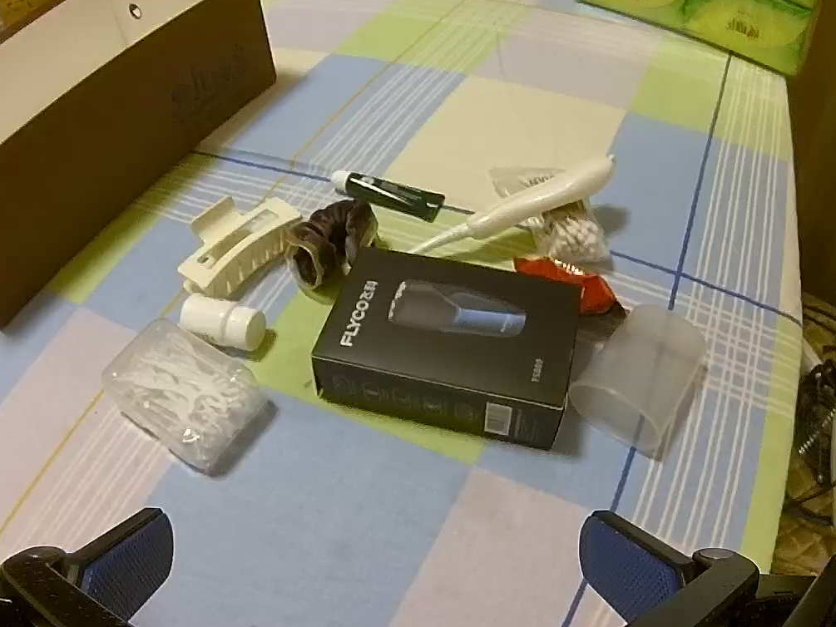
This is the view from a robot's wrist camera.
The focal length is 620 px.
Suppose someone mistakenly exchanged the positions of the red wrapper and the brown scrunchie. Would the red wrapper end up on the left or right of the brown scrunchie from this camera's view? left
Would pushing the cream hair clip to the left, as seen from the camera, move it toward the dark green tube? no
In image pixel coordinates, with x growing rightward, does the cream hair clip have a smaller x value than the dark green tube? yes
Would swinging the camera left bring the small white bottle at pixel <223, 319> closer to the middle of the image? yes
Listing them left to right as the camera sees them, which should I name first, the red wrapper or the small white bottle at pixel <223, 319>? the small white bottle
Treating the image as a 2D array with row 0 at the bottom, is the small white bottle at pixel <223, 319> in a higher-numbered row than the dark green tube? no
